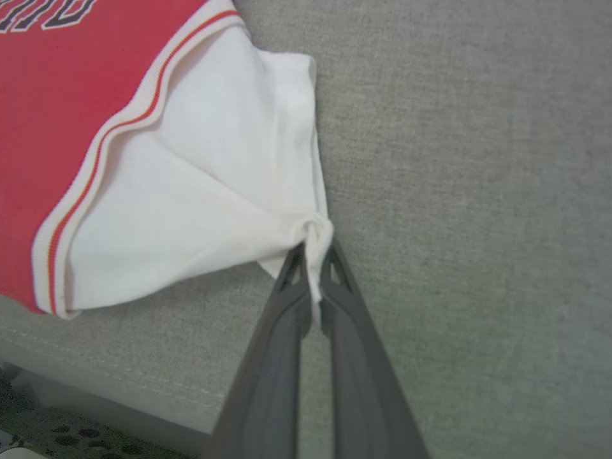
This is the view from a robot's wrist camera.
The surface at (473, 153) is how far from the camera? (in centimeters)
The surface at (473, 153) has a depth from the camera of 12.5cm.
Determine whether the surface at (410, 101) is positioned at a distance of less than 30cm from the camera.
yep
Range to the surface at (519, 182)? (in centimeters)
The camera is separated from the surface at (519, 182) by 12.1cm.
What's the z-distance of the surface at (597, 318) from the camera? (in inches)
In this image, the depth of the surface at (597, 318) is roughly 4.3in.
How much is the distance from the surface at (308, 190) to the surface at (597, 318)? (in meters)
The surface at (308, 190) and the surface at (597, 318) are 0.118m apart.
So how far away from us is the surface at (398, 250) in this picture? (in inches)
The estimated depth of the surface at (398, 250) from the camera is 4.7in.
